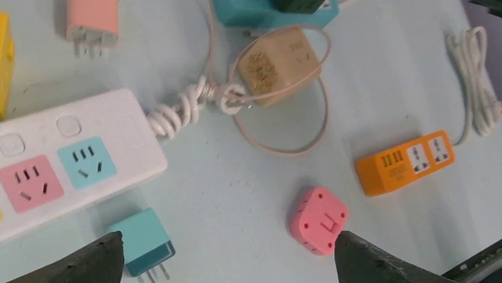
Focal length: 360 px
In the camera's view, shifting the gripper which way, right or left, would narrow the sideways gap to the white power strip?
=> Left
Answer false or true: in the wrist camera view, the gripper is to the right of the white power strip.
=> True
